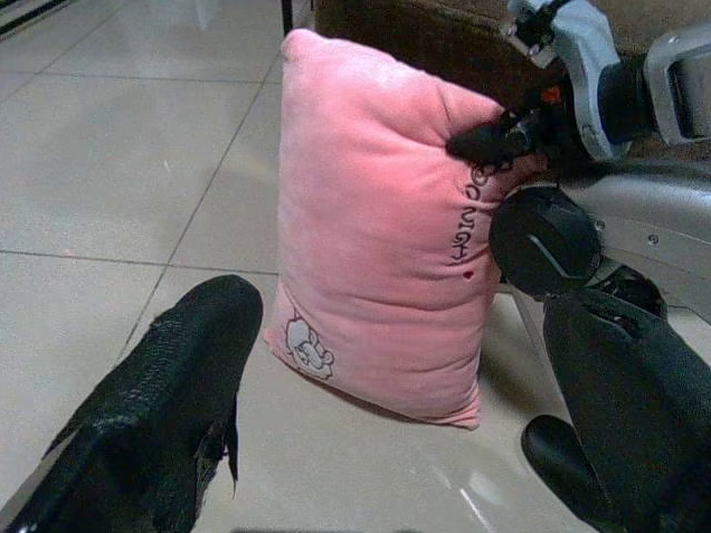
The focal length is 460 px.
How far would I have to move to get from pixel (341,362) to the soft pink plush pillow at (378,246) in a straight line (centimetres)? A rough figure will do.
Straight line: 17 cm.
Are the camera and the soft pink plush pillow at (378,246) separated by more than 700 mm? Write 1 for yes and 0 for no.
0
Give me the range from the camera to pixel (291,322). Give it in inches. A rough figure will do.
Roughly 21 in from the viewpoint.
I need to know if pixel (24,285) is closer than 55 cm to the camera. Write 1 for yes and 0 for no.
0
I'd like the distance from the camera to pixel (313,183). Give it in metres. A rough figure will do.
0.42 m or so.
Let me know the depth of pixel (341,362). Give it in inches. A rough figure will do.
20 in or so.
